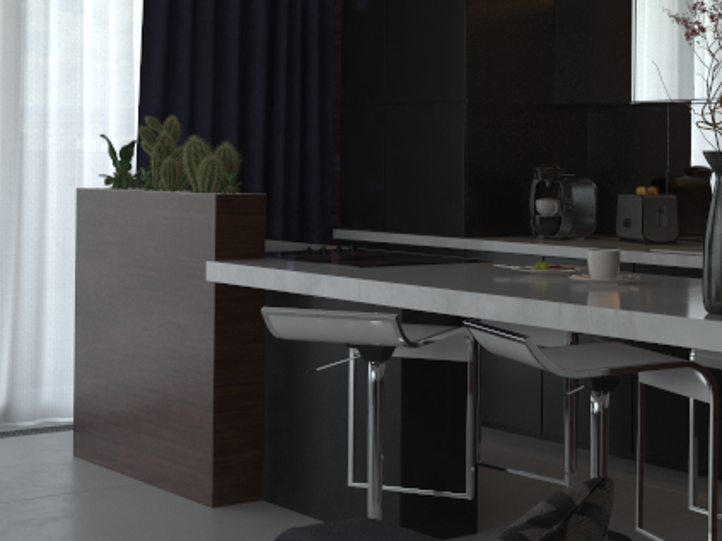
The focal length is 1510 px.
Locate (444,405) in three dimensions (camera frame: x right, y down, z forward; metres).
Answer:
(0.24, 0.38, 4.31)

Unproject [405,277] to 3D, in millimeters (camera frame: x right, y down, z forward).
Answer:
(121, 17, 4068)

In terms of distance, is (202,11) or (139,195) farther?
(202,11)

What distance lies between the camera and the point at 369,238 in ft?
21.9

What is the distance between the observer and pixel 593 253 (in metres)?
3.85

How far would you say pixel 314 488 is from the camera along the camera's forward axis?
4609 millimetres

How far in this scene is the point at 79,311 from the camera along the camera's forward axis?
18.2 ft

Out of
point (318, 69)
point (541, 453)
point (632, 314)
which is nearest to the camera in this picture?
point (632, 314)

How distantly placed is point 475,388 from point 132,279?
1.45 metres

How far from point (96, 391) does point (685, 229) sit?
2376 millimetres

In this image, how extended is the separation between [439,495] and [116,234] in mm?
1621

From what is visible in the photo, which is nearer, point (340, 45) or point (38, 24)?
point (38, 24)

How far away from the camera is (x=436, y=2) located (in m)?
6.25

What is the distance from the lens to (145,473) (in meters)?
5.14

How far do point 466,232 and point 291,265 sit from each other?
1765 millimetres

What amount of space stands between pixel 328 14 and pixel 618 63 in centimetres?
152

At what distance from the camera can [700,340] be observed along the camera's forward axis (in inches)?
118

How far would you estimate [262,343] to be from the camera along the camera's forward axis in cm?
483

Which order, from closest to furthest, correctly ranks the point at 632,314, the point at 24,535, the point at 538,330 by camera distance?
the point at 632,314, the point at 538,330, the point at 24,535

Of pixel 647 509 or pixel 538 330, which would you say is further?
pixel 647 509

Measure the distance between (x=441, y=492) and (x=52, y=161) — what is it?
288 centimetres

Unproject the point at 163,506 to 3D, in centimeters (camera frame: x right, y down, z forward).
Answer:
(-60, 72, 481)

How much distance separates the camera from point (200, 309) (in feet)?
15.7
